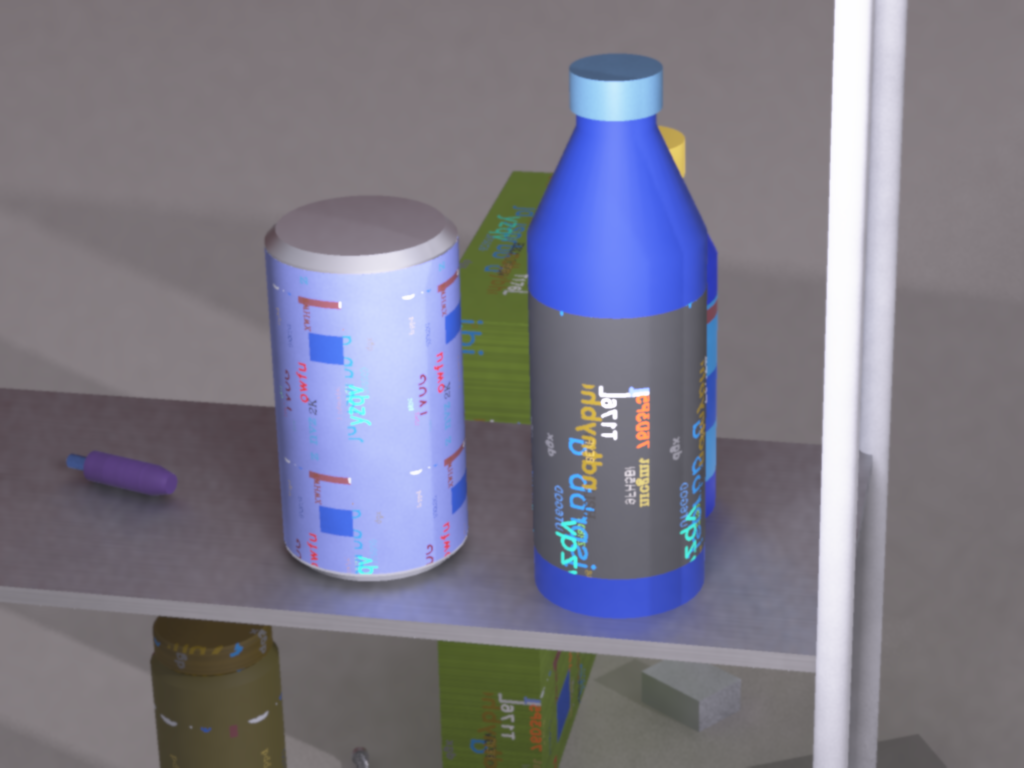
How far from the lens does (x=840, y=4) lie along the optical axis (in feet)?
2.454

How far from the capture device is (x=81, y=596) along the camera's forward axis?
0.895 m

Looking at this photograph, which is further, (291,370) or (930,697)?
(930,697)

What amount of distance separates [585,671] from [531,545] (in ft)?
1.723

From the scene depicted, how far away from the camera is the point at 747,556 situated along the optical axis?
90.7cm

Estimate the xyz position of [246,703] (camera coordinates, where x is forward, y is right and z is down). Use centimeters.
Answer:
(121.2, -12.5, 15.1)

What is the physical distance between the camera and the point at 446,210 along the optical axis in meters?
2.139

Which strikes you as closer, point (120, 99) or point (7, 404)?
point (7, 404)

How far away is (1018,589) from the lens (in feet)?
5.013

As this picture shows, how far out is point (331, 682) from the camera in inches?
57.04

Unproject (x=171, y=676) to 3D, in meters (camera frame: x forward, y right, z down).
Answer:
(1.210, -0.161, 0.138)

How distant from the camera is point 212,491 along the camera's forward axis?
0.964m

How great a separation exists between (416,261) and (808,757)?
0.592m

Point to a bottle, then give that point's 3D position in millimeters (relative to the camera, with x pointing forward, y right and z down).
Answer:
[618,357], at (829, 34, -9)

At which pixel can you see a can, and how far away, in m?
(368, 385), 0.862 m

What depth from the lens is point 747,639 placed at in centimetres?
85.4

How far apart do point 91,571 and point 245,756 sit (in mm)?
334

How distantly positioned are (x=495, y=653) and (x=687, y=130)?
109.8 centimetres

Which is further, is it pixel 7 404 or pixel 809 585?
pixel 7 404
